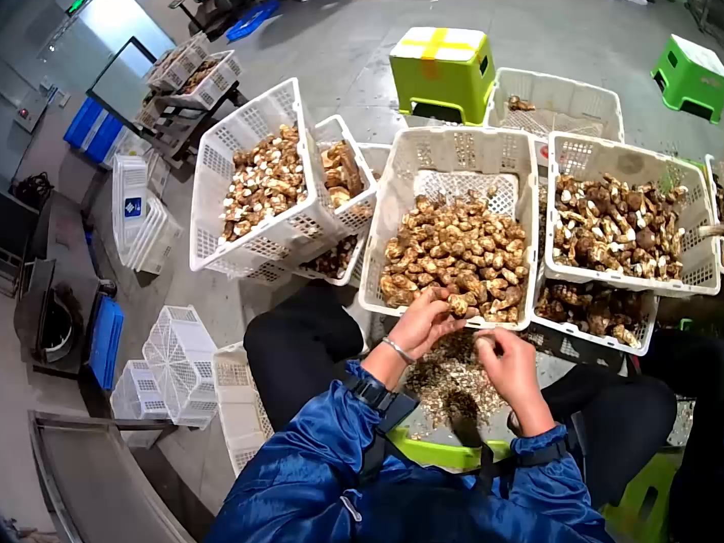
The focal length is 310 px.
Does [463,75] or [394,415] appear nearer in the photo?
[394,415]

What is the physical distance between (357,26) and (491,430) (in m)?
2.36

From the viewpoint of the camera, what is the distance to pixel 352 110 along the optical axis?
135.9cm

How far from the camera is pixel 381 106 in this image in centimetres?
129.3

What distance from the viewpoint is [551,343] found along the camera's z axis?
2.519ft

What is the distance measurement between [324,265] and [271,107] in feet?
1.71

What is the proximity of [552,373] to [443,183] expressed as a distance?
0.64 metres

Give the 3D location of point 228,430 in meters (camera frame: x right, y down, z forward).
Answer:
(-0.463, 0.532, 0.884)

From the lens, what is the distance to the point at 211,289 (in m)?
1.34

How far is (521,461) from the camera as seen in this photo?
0.32 meters

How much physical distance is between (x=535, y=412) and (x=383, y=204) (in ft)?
1.84

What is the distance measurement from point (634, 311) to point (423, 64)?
106.3cm

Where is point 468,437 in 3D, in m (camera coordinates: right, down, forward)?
(0.296, 0.489, 0.775)

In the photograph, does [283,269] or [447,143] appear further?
[283,269]

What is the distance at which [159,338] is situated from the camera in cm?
117.8

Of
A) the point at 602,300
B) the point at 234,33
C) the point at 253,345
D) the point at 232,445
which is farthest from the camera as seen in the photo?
the point at 234,33

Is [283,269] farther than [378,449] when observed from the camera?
Yes

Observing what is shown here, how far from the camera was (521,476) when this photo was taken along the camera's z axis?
31.2 cm

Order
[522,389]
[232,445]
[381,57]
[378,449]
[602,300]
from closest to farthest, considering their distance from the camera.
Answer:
[522,389] → [378,449] → [602,300] → [232,445] → [381,57]

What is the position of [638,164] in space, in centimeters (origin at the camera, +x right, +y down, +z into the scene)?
(70.0, -27.5, 52.5)

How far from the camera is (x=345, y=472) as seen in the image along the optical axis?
34.7 cm

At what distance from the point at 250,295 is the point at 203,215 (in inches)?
21.10

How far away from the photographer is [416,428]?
0.84 meters
